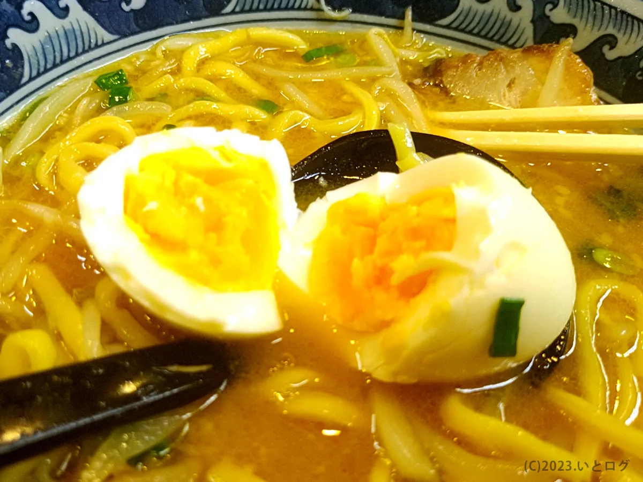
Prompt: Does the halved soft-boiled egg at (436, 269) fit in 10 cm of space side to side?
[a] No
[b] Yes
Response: b

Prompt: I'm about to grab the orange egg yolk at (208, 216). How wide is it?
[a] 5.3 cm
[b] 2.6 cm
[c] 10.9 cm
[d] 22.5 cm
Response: b

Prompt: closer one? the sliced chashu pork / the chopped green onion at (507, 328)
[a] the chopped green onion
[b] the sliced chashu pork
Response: a

